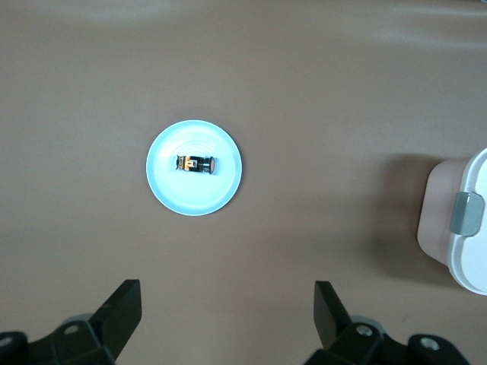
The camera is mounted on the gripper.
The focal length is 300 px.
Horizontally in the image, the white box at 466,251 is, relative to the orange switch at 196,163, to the right.
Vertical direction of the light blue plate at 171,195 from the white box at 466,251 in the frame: up
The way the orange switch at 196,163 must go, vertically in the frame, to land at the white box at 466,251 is down.
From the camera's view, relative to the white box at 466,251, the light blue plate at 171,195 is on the left.
